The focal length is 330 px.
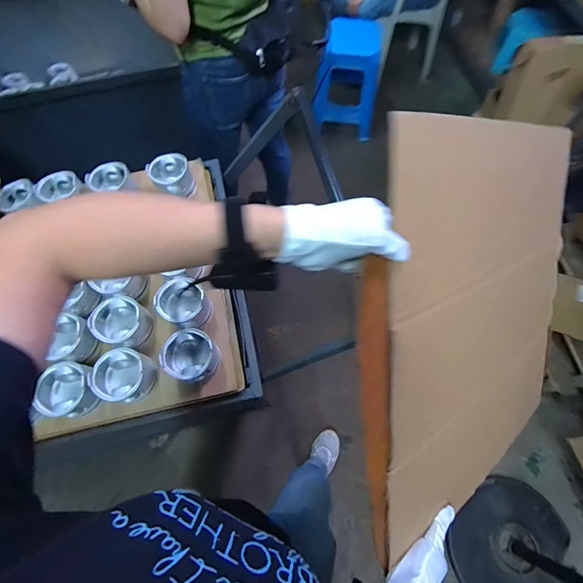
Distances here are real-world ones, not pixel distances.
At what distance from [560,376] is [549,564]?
61.1 centimetres

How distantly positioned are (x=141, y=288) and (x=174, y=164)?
1.211 feet

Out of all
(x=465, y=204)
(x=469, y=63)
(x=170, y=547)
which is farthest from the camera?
(x=469, y=63)

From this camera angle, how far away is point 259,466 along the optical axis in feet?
4.14

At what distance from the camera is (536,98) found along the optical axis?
107.8cm

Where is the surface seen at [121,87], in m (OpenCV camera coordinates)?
(-0.652, -0.783, 1.282)

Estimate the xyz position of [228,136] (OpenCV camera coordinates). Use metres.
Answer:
(-0.216, -0.531, 1.146)

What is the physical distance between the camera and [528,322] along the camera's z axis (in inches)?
28.63

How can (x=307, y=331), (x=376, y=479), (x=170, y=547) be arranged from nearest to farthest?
1. (x=170, y=547)
2. (x=376, y=479)
3. (x=307, y=331)

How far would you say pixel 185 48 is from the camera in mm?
909

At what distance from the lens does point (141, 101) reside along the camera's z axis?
1.33 m

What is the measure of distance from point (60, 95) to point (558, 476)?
7.599 ft

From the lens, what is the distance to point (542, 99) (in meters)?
1.08

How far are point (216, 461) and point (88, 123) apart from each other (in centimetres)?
144.8

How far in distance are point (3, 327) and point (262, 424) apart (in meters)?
1.19

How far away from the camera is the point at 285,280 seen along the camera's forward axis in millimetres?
1461

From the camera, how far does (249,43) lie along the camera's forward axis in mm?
923

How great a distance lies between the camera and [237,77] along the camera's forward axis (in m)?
0.96

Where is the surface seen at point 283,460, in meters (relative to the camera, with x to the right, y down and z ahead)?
(-0.031, 0.640, 1.261)

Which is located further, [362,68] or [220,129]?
[362,68]

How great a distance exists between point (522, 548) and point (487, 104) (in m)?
1.55

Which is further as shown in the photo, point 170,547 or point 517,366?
point 517,366

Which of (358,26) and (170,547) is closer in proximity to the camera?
(170,547)
